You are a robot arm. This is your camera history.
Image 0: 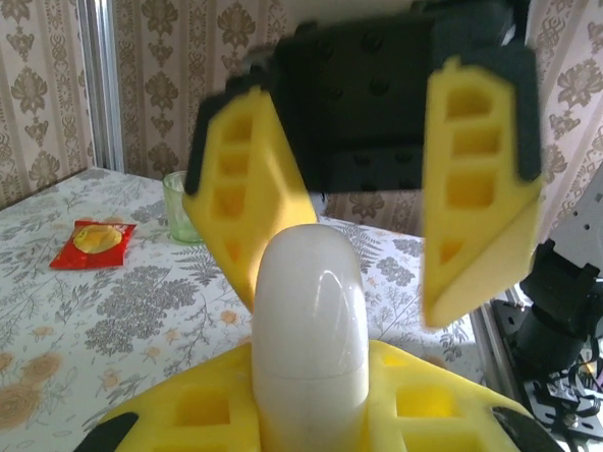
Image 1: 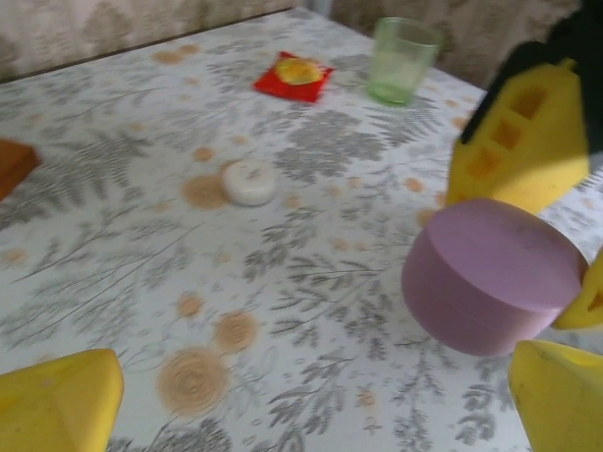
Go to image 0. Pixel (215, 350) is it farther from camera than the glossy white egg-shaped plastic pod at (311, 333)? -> Yes.
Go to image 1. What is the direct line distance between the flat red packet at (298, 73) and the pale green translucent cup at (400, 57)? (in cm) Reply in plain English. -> Estimated: 13.0 cm.
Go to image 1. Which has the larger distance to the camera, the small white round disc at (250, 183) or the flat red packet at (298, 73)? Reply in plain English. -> The flat red packet is farther.
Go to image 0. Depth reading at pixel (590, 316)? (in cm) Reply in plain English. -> 38.4 cm or so.
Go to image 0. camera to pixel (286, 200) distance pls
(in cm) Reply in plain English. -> 12.1 cm from the camera.
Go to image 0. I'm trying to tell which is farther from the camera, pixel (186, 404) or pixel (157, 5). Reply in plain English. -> I think pixel (157, 5).
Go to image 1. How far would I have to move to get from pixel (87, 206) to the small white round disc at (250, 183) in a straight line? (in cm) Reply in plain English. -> I get 13.6 cm.
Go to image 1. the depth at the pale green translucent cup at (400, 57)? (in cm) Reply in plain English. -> The camera is 47.8 cm from the pale green translucent cup at (400, 57).
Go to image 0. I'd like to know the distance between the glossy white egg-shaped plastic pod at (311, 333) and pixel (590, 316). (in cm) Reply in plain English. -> About 43.6 cm apart.
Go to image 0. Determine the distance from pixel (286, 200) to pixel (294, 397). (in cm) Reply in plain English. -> It's about 6.9 cm.
